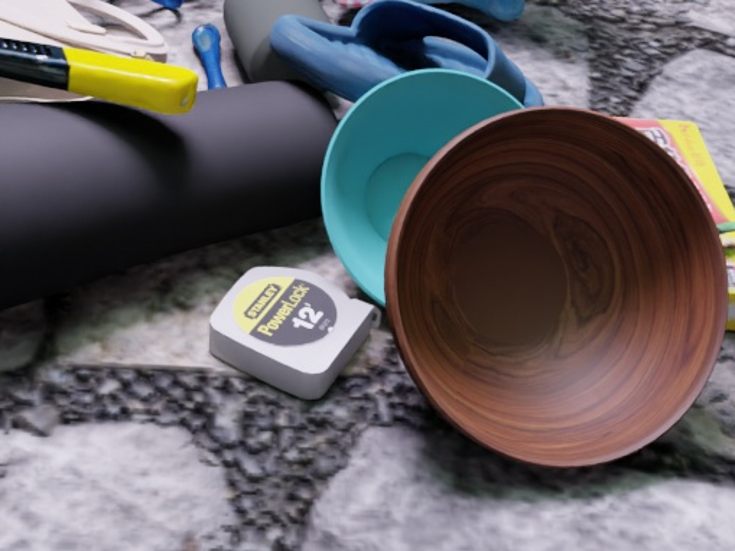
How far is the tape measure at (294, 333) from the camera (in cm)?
60.5
